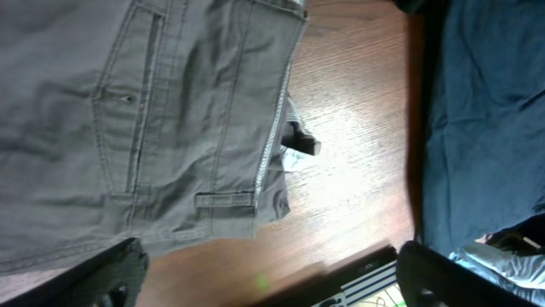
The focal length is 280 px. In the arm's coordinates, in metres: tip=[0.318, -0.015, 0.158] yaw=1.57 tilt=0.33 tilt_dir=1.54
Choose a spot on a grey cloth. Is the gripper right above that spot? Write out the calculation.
Grey cloth: pixel (145, 80)
Going straight down, the gripper lands at: (209, 116)
Offset right in the picture ≈ -0.046 m
Offset up in the picture ≈ 0.032 m
Picture right, in the arm's axes = (cos(yaw), sin(yaw)) = (cos(1.57), sin(1.57)) = (0.001, 1.000)
Picture up, in the arm's axes = (-sin(yaw), cos(yaw)) = (-1.000, 0.001)
Move = offset right × picture right + offset up × picture up = -0.046 × (0.001, 1.000) + 0.032 × (-1.000, 0.001) = (-0.032, -0.046) m
New position = tip + move = (0.318, -0.015) + (-0.032, -0.046) = (0.286, -0.061) m
Distance to move = √((-0.032)² + (-0.046)²) = 0.056 m
Lined up (within 0.02 m)? 0.056 ≥ 0.02, so no
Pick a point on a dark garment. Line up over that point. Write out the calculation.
Dark garment: pixel (485, 141)
Going straight down, the gripper lands at: (209, 116)
Offset right in the picture ≈ 0.311 m
Offset up in the picture ≈ -0.050 m
Picture right, in the arm's axes = (cos(yaw), sin(yaw)) = (cos(1.57), sin(1.57)) = (0.001, 1.000)
Picture up, in the arm's axes = (-sin(yaw), cos(yaw)) = (-1.000, 0.001)
Move = offset right × picture right + offset up × picture up = 0.311 × (0.001, 1.000) + (-0.050) × (-1.000, 0.001) = (0.050, 0.311) m
New position = tip + move = (0.318, -0.015) + (0.050, 0.311) = (0.368, 0.296) m
Distance to move = √(0.050² + 0.311²) = 0.315 m
Lined up before the move (within 0.02 m)? 0.315 ≥ 0.02, so no
